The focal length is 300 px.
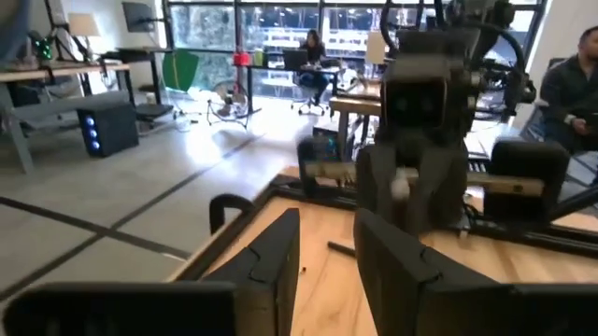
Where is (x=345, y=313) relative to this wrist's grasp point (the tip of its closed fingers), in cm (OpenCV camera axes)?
(5.3, 18.4, 32.1)

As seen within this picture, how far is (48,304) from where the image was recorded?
0.035 metres

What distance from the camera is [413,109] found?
0.739ft

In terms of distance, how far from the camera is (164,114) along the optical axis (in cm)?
386.5

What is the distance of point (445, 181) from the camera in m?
0.211

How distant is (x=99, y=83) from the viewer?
136.69 inches

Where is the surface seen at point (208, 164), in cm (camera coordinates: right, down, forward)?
(-90.4, -6.1, 296.7)

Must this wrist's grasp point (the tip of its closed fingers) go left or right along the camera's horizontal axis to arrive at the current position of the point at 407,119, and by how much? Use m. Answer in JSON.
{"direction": "right", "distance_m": 0.071}

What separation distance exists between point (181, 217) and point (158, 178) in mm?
736

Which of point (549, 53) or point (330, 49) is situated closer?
point (549, 53)

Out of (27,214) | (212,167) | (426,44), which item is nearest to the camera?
(426,44)

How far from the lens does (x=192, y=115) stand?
4.180 meters

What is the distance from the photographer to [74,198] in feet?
7.613

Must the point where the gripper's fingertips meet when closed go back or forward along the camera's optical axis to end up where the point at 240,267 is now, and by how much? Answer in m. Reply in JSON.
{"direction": "back", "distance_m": 0.046}

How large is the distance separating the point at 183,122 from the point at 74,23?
5.347ft

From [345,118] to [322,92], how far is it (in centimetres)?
228.2

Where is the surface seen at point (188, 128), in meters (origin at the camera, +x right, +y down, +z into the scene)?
(-1.502, -0.568, 4.024)

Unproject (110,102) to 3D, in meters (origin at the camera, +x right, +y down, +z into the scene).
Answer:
(-1.921, -0.695, 3.030)

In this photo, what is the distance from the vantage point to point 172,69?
15.495 feet

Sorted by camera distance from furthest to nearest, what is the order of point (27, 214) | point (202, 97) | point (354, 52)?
point (202, 97) → point (354, 52) → point (27, 214)

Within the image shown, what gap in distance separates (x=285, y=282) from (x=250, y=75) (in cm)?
436.1

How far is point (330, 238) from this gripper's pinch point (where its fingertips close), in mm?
493

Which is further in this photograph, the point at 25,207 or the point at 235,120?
the point at 235,120

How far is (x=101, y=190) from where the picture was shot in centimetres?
244.0

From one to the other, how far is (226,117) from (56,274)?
2853mm

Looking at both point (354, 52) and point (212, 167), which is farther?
point (354, 52)

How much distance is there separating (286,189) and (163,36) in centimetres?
474.8
